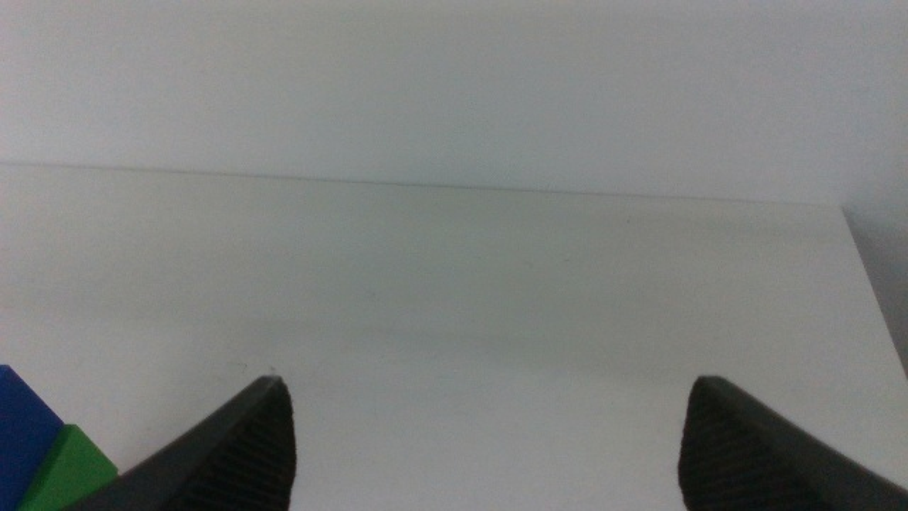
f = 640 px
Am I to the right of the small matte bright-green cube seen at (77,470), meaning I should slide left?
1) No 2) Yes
2)
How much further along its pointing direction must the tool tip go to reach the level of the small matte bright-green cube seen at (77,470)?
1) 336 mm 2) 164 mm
2)
